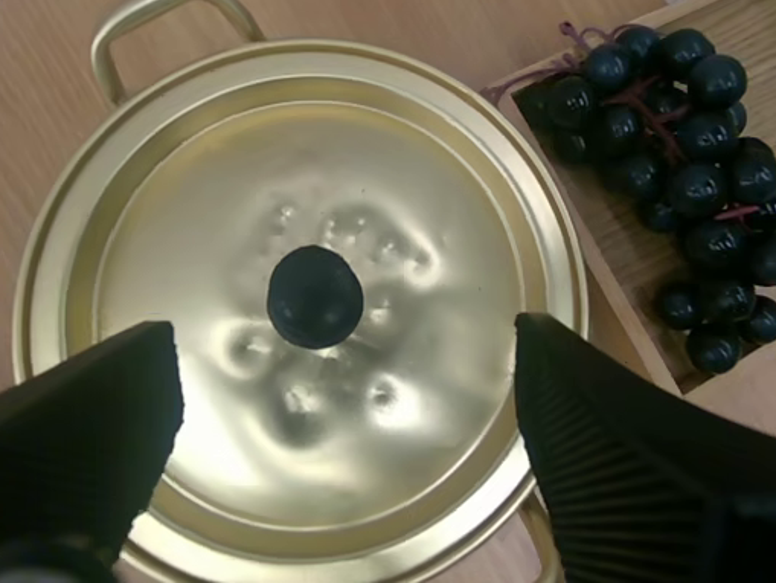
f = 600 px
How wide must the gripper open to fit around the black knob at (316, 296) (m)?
I'd estimate 0.026 meters.

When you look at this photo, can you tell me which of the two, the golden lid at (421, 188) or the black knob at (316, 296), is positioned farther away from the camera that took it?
It would be the golden lid.

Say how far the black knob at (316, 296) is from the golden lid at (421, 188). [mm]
About 59 millimeters.

